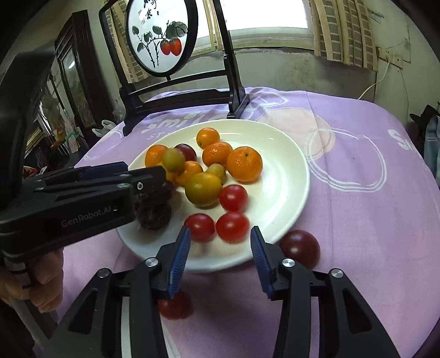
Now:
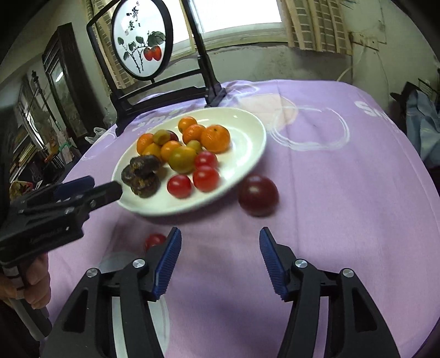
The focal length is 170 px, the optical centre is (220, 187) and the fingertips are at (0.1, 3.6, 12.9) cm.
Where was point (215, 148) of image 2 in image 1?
[244, 178]
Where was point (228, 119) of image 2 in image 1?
[259, 138]
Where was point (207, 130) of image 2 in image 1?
[236, 153]
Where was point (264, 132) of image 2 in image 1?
[306, 164]
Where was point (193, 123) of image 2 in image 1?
[216, 138]
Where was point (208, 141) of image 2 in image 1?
[237, 168]
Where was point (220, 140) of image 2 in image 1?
[252, 168]
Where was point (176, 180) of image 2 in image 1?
[196, 221]
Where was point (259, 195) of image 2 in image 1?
[300, 255]
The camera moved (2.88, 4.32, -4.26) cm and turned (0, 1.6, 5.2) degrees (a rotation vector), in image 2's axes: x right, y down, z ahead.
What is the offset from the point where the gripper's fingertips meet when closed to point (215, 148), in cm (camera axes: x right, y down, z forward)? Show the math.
In image 1: (244, 178)
Lens distortion: small
Without the rotation = (244, 178) rotated by (0, -1.6, -5.2) degrees = (238, 176)
Parallax in y = 176 − 148 = 28 px
Pixels from centre = 176 − 187 = -11 px
Depth = (focal length × move down − pixels from centre × move ahead) / parallax = (170 × 4.32 − (-11) × (-4.26)) / 28 = (734.4 − 46.86) / 28 = 687.54 / 28 = 24.6 cm
Right of the camera = (x − centre x) × depth / focal length = (215 − 220) × 24.6 / 170 = -0.7 cm
Down from the camera = (y − centre y) × depth / focal length = (148 − 187) × 24.6 / 170 = -5.6 cm
Offset = (right, down, depth) − fingertips = (-0.7, -5.6, 24.6) − (0.1, 3.6, 12.9) = (-0.8, -9.2, 11.7) cm
Between the fingers? no
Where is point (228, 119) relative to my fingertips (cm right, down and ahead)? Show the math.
In image 1: (259, 138)
Lens distortion: small
Without the rotation = (259, 138) rotated by (0, -1.6, -5.2) degrees = (249, 135)
Parallax in x = 249 − 228 = 21 px
Pixels from centre = 249 − 220 = 29 px
Depth = (focal length × move right − pixels from centre × move ahead) / parallax = (170 × 2.88 − 29 × (-4.26)) / 21 = (489.6 − (-123.54)) / 21 = 613.14 / 21 = 29.2 cm
Right of the camera ≈ 1.3 cm
Down from the camera ≈ -12.5 cm
Offset = (right, down, depth) − fingertips = (1.3, -12.5, 29.2) − (0.1, 3.6, 12.9) = (1.2, -16.1, 16.3) cm
Between the fingers? no
